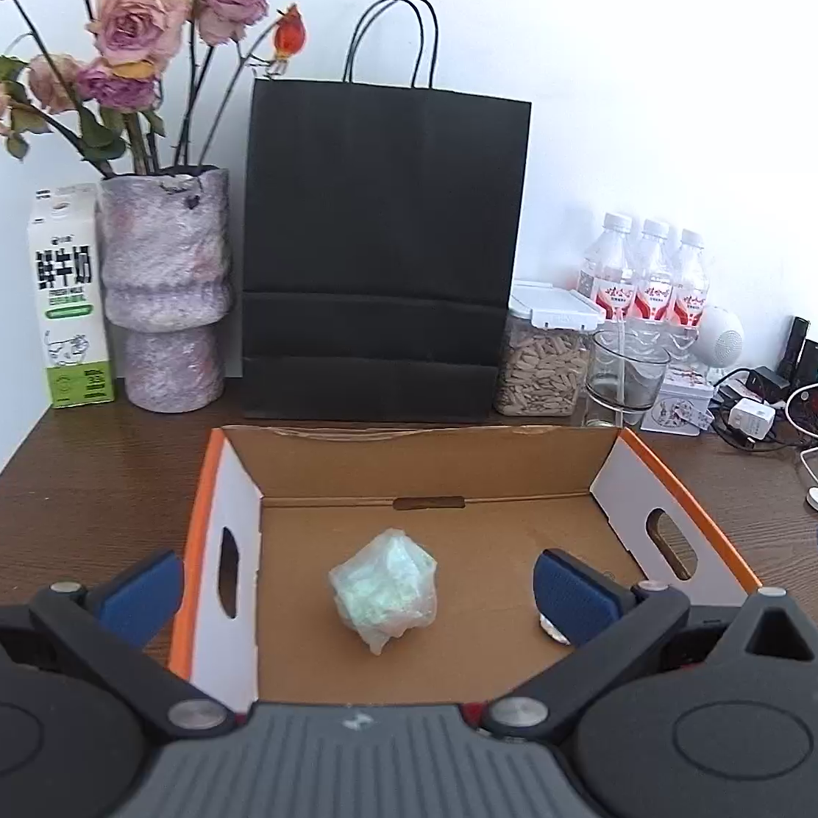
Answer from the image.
(1) With the crumpled pale-green plastic wad as the reference, is the milk carton at (70, 301) to its left or right in the image?
Solution: left
(2) With the seed jar as the goal, is the required motion of the crumpled pale-green plastic wad to the left or to the right in the image?
Solution: right
(3) Check this for me: is the crumpled pale-green plastic wad narrower than 2.5 cm?
Solution: no
(4) The black paper bag at (383, 250) is fixed in place. Closer to the camera or farther from it: which way does the crumpled pale-green plastic wad have to go to reach it?
Solution: farther
(5) Using the milk carton at (70, 301) as the anchor, say whether the black paper bag at (383, 250) is right or left of it in the image.
Solution: right
(6) Horizontally in the photo, is the path from the milk carton at (70, 301) to the open cardboard box at (438, 471) to the right or to the left?
Solution: right
